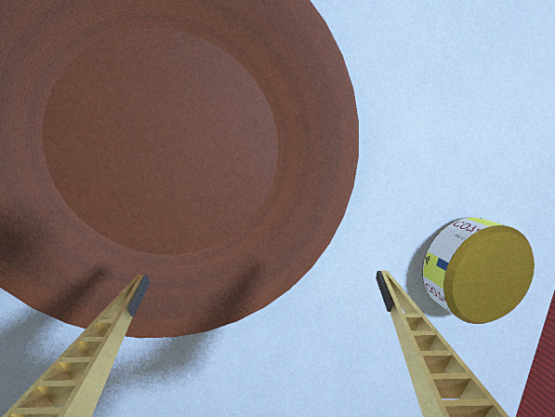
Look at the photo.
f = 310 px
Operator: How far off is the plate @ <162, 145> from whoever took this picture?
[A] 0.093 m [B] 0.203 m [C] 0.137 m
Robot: [B]
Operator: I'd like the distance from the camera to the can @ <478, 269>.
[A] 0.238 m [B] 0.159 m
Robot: [A]
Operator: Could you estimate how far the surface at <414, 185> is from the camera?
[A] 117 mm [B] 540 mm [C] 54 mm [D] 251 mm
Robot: [D]
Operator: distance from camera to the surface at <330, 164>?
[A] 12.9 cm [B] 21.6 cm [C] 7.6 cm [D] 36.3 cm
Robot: [B]
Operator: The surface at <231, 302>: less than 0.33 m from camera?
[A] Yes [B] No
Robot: [A]
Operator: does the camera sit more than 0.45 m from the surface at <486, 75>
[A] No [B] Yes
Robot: [A]
